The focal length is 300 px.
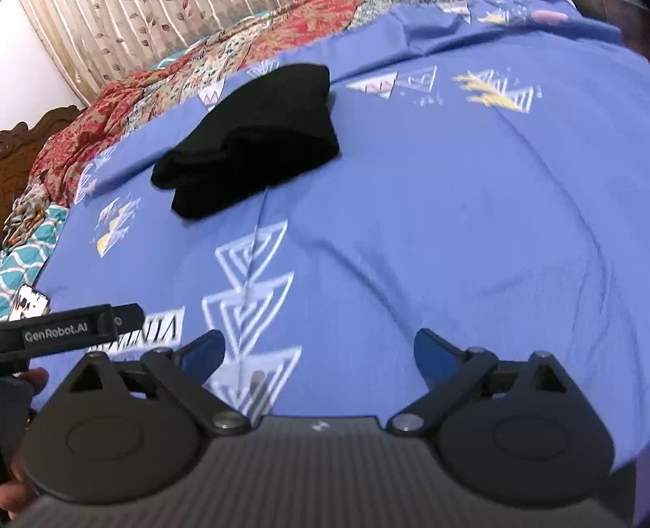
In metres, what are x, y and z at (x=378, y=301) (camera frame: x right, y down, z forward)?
(0.036, 0.023, 0.197)

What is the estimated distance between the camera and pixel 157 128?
23.13 inches

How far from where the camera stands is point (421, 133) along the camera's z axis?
0.918 ft

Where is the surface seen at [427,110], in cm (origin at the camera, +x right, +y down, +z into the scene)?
(12.0, -18.0, 30.1)

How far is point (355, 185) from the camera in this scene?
0.266 meters

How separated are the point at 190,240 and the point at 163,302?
3.17 inches

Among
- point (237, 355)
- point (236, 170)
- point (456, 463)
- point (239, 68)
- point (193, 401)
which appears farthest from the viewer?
point (239, 68)

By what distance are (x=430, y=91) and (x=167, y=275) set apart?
1.261 ft

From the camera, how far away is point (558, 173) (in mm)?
187

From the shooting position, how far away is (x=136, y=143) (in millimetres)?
606

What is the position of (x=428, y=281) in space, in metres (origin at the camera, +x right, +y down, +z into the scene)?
(0.069, 0.010, 0.191)

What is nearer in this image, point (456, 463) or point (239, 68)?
point (456, 463)

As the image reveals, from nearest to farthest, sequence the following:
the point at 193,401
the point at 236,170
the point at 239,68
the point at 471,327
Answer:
the point at 193,401 < the point at 471,327 < the point at 236,170 < the point at 239,68

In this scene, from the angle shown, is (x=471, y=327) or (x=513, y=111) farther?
(x=513, y=111)

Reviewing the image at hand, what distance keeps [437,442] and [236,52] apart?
76.6 centimetres

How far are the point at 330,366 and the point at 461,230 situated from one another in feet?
0.430

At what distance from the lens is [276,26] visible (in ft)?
1.855

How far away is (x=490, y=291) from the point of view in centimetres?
17.0

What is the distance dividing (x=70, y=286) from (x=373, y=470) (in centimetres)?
58.6

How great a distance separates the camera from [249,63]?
52.0 cm

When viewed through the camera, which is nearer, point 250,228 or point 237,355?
point 237,355

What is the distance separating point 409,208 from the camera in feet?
0.758

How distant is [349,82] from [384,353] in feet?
1.353
